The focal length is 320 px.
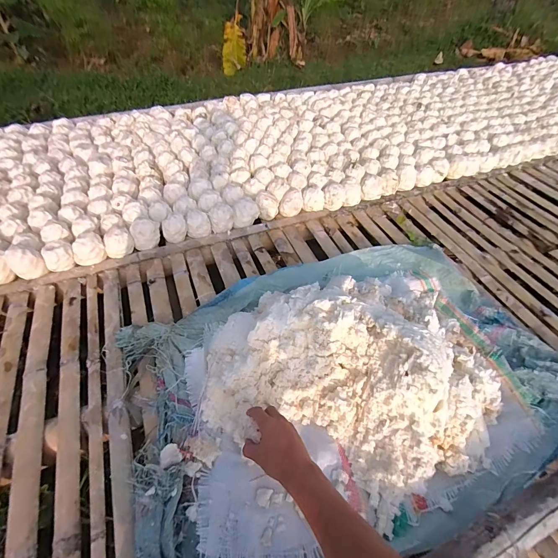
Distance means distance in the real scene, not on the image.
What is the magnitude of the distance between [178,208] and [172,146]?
40.2 centimetres

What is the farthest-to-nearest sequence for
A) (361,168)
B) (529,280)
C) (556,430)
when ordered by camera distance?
1. (361,168)
2. (529,280)
3. (556,430)

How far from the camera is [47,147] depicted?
1.255 m

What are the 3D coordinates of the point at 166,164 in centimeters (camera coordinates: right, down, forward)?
(-42.4, -43.5, 122.3)

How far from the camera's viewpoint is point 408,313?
2.447ft

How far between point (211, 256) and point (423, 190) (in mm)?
876

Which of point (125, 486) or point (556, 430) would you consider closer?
point (125, 486)

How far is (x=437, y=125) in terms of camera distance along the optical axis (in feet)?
4.900

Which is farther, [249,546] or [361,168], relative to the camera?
[361,168]

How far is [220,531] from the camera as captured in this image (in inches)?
21.04

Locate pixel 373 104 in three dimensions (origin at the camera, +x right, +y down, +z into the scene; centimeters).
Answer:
(48.3, -89.2, 165.3)

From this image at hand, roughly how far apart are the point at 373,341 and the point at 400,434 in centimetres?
17.4

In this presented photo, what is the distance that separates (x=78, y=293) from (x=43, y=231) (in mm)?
222

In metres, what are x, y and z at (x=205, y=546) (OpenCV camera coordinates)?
(-0.118, 0.428, 0.518)

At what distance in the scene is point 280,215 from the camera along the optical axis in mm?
1141

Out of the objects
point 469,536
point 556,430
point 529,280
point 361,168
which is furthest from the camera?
point 361,168

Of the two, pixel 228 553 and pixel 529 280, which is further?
pixel 529 280

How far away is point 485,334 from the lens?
785mm

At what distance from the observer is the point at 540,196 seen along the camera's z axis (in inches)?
49.00

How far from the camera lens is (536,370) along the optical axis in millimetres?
707

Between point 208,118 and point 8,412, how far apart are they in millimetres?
1324

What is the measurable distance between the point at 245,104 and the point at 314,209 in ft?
2.661

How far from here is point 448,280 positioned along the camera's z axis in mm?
916
